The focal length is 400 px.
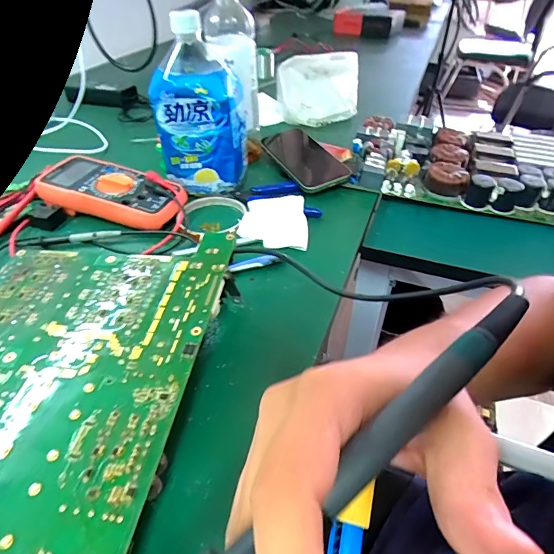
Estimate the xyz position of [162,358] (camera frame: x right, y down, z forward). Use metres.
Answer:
(-0.076, 0.054, 0.264)

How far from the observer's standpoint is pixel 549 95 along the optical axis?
209.8 cm

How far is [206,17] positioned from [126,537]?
547 millimetres

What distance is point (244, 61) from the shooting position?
52.1 centimetres

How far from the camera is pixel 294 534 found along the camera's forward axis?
0.108 meters

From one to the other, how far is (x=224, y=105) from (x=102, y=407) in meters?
0.341

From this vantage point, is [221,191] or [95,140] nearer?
[221,191]

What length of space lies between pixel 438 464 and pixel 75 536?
17.9cm

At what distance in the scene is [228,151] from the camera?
0.482 metres

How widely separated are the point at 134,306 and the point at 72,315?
0.154 feet

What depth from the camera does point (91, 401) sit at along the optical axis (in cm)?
24.8

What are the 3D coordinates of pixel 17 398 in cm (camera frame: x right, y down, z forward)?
(-16.6, 7.7, 25.4)

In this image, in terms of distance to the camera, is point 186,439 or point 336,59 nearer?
point 186,439

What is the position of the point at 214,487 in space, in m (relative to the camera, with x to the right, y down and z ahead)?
(-0.040, 0.136, 0.257)

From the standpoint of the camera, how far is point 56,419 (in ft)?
0.793

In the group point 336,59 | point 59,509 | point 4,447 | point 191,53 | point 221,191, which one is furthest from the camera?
point 336,59

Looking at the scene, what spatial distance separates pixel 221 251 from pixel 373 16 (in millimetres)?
1578

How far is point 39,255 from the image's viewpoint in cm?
35.1

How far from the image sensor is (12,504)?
0.209 meters

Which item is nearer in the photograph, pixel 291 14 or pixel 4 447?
pixel 4 447

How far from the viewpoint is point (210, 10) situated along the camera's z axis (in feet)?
1.621

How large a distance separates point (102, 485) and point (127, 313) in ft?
0.386

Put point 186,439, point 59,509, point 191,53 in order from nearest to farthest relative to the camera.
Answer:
point 59,509
point 186,439
point 191,53
